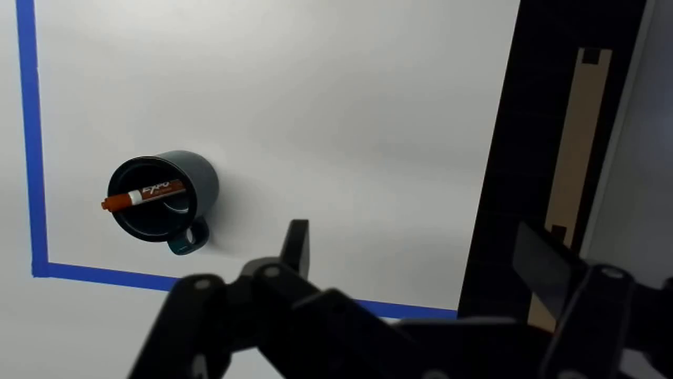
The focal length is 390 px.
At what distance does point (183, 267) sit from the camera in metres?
0.567

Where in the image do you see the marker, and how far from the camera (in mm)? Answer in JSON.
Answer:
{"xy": [162, 192], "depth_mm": 469}

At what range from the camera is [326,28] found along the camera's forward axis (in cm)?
48.2

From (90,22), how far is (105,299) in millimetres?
391

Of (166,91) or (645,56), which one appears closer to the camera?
(166,91)

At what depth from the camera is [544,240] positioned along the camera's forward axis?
0.138 metres

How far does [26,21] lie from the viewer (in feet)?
1.619

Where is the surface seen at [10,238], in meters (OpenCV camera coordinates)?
(-0.481, 0.069, 0.567)

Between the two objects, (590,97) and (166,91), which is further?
(590,97)

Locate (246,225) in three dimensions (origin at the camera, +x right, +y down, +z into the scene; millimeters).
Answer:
(-131, 48, 548)

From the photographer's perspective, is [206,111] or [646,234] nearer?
[206,111]

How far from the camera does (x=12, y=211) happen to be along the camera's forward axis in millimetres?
556

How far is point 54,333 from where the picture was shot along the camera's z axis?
1.976 feet

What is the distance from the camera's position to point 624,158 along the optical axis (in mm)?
1379

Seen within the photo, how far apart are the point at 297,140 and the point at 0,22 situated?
1.333 feet

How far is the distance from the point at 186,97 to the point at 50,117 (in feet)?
0.626

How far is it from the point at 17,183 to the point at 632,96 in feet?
5.773

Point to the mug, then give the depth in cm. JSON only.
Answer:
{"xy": [204, 177], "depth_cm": 48.6}

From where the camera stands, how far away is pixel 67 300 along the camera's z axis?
1.927ft
